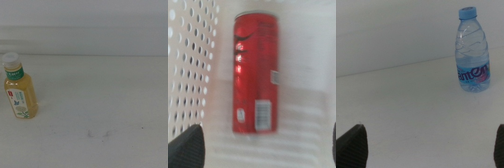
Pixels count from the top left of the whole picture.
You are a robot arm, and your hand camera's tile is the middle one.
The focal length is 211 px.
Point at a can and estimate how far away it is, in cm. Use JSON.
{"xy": [255, 72], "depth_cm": 23.5}
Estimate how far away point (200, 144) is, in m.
0.112
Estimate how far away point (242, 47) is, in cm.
24.1
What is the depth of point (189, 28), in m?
0.212
